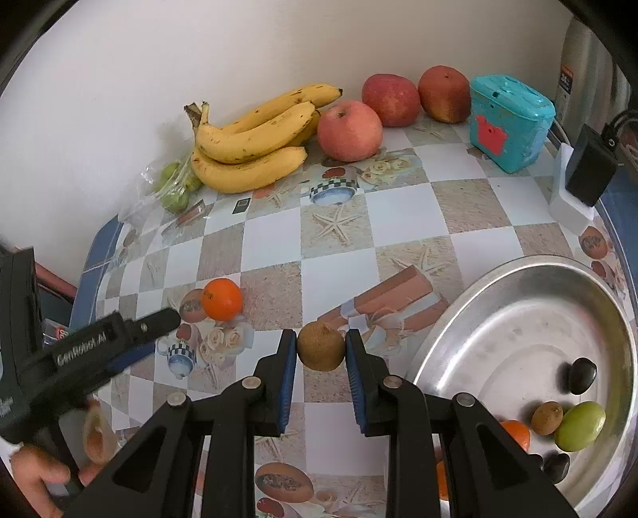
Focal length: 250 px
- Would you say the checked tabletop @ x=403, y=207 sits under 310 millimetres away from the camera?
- yes
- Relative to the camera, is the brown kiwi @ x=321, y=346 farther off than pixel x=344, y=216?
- no
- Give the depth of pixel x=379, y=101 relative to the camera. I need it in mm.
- 230 millimetres.
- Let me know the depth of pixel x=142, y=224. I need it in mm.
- The depth is 386 millimetres.
